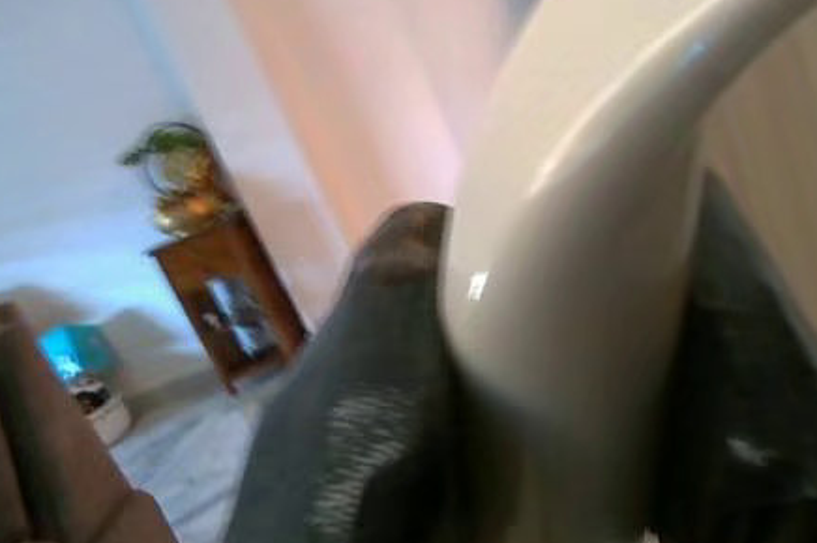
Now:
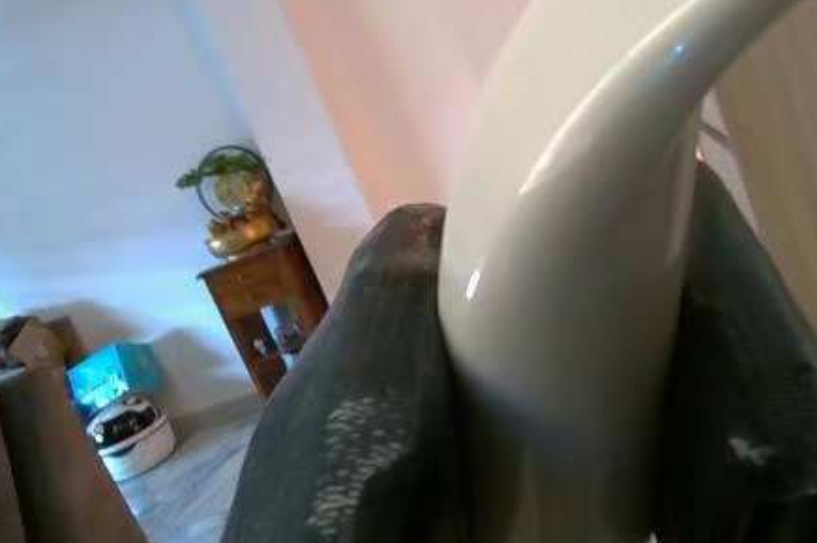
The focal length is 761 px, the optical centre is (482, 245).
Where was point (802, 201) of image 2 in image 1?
[720, 139]
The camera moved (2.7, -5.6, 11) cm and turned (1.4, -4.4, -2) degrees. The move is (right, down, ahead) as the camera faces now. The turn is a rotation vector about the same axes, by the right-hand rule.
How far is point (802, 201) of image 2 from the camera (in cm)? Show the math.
In image 1: (720, 139)
Lens distortion: small
Without the rotation = (720, 139) rotated by (-1.4, 4.4, 2) degrees = (788, 165)
Shift in y = 165 - 201 = -36 px
Pixels from centre = 165 - 245 = -80 px
Depth = (focal length * move down - pixels from centre * move ahead) / shift = (761 * (-5.6) - (-80) * 11) / (-36) = (-4261.6 - (-880)) / (-36) = -3381.6 / (-36) = 93.9 cm
